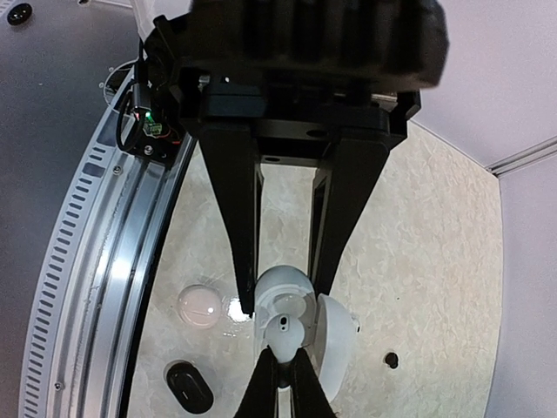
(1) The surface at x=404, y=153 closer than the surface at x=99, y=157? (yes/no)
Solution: No
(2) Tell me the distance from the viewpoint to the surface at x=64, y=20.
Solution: Roughly 33.8 cm
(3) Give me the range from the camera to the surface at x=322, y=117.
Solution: Roughly 10.0 cm
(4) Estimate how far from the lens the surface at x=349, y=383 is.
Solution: Roughly 36.1 cm
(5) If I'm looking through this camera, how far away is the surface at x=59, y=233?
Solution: Roughly 28.2 cm
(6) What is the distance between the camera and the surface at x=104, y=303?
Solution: Roughly 28.5 cm
